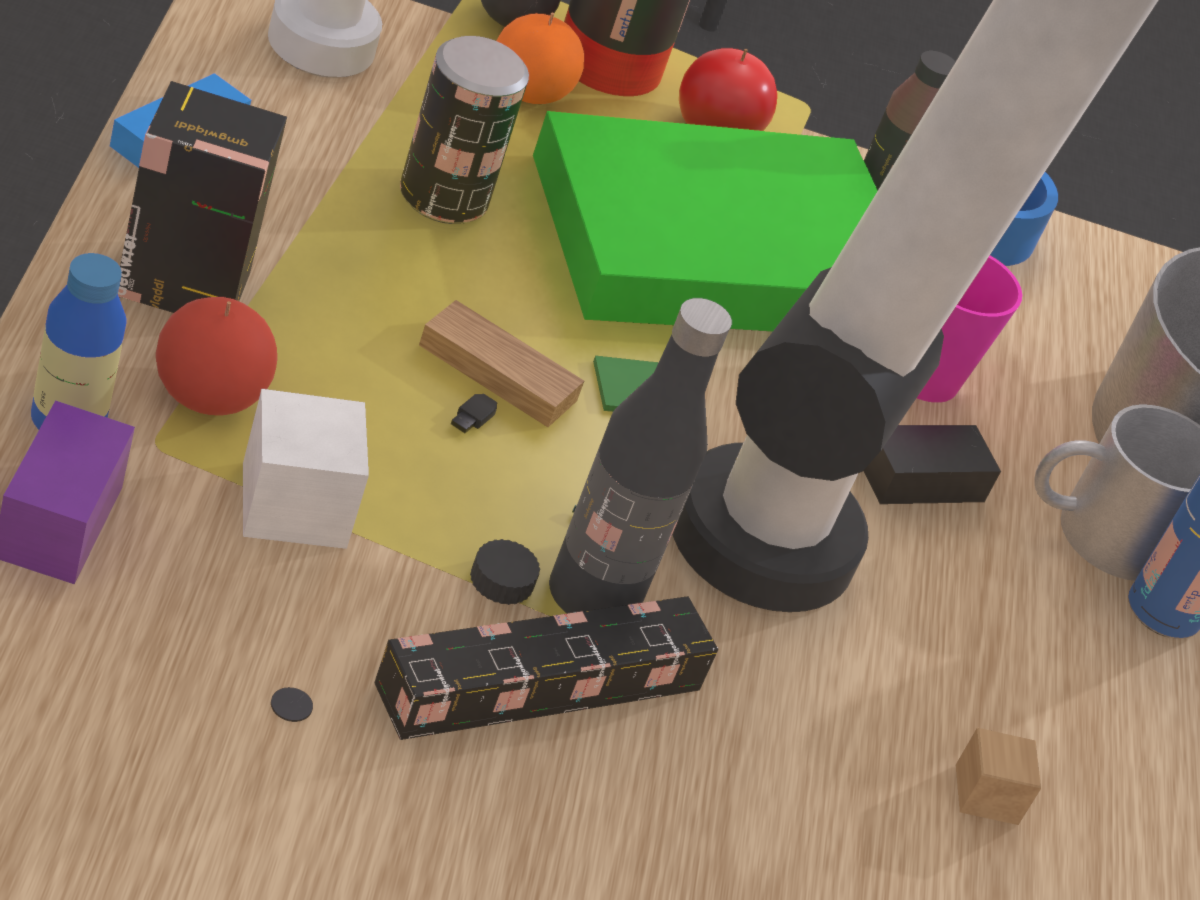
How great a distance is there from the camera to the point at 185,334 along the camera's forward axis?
1534mm

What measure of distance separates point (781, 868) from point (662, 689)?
0.134 m

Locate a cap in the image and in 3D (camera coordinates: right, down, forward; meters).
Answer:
(505, 571), at (-0.058, 0.074, 1.527)

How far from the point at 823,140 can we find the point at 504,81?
12.26 inches

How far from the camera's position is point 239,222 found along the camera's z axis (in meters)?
1.580

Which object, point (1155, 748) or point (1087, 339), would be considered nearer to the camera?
point (1155, 748)

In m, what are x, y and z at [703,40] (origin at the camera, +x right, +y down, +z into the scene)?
(0.147, -0.581, 3.549)

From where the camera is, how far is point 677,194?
181.2 cm

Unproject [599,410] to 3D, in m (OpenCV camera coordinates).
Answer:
(0.000, -0.027, 1.683)

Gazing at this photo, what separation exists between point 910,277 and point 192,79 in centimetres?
64.0

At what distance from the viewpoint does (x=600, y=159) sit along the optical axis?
5.960 ft

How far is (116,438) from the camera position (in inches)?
57.71

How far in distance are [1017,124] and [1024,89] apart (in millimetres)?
22

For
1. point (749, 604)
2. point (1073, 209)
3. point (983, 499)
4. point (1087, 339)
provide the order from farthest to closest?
1. point (1073, 209)
2. point (1087, 339)
3. point (983, 499)
4. point (749, 604)

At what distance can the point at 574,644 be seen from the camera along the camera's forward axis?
1.465 metres

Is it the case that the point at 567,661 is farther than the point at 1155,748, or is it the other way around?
the point at 1155,748

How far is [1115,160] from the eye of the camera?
3.622m

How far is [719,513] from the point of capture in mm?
1589
